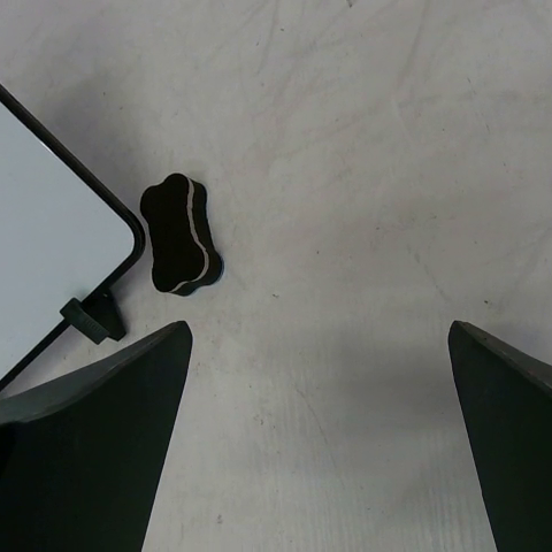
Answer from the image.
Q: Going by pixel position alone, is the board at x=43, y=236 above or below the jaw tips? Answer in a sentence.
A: In the picture, the board at x=43, y=236 is above the jaw tips.
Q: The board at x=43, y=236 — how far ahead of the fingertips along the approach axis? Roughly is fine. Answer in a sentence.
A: The axial distance from the jaws to the board at x=43, y=236 is 109 millimetres.
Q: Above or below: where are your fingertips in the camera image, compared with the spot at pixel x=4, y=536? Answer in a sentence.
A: In the camera image, the fingertips are above the spot at pixel x=4, y=536.
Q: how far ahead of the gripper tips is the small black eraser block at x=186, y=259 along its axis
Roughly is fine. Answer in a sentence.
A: The gripper's remaining advance to be level with the small black eraser block at x=186, y=259 is 95 millimetres.
